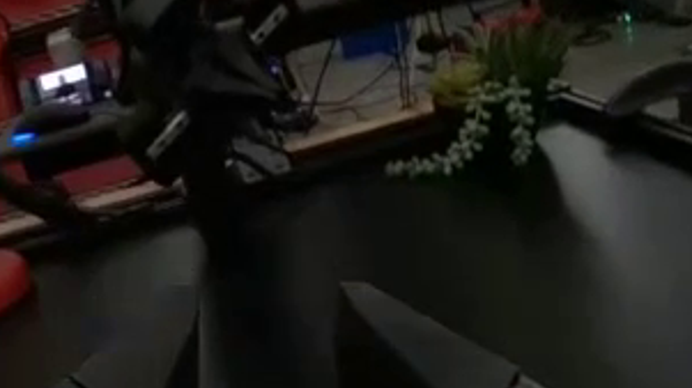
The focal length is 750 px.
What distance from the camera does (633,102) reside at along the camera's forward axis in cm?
70.9

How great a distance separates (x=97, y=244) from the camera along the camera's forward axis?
2.407ft

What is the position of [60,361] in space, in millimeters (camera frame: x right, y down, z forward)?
(-207, 123, 518)

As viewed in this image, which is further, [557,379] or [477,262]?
[477,262]

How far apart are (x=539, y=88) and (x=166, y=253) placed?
1.190ft

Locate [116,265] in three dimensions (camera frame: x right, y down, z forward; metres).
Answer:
(-0.215, 0.067, 0.676)

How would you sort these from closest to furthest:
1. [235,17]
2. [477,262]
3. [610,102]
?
[477,262]
[235,17]
[610,102]

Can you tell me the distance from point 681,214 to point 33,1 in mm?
2171

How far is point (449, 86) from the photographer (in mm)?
724

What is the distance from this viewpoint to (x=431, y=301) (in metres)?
0.505

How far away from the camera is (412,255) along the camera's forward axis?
1.875 feet

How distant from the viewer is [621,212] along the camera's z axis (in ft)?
1.873

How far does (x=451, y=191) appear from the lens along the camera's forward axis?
672 millimetres

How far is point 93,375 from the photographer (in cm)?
7.2

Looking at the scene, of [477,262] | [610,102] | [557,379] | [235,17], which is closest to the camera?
[557,379]

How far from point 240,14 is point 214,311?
243 millimetres

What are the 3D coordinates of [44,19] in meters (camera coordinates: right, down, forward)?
(-0.941, -0.551, 2.211)

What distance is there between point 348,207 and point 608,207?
8.33 inches

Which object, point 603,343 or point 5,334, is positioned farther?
point 5,334

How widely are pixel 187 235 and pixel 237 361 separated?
25.6cm

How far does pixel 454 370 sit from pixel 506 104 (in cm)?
61.8

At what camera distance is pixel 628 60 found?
12.103ft

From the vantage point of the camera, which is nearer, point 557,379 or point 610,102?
point 557,379
